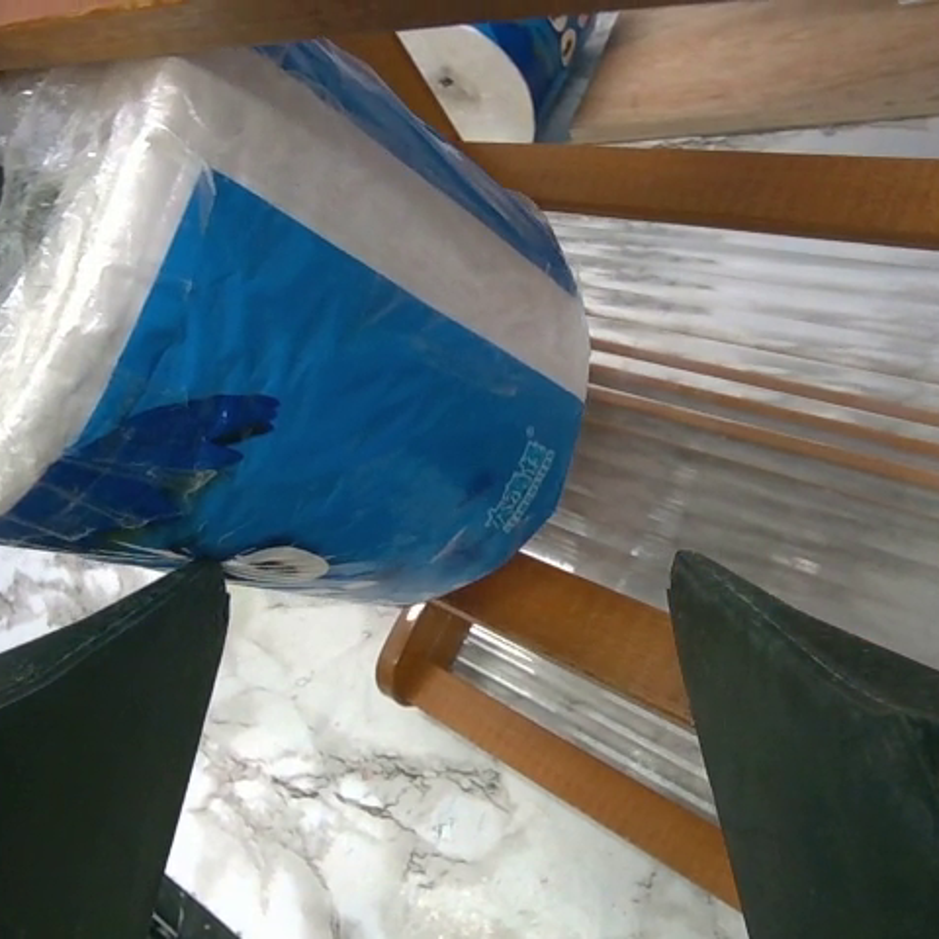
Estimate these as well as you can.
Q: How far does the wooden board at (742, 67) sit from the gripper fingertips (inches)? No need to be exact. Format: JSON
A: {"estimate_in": 16}
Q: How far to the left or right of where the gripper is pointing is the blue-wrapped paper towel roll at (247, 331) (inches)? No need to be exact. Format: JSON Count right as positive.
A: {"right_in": -1}
